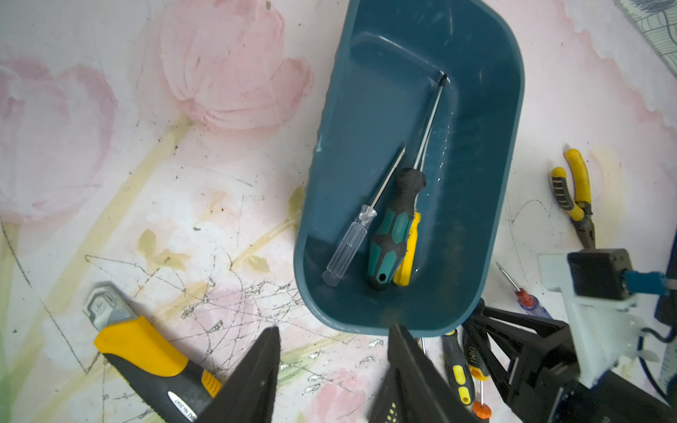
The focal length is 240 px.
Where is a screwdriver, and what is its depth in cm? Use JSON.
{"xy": [389, 238], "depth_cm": 20.7}
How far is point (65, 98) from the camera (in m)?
0.16
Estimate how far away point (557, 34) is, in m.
0.31
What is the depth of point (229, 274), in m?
0.20
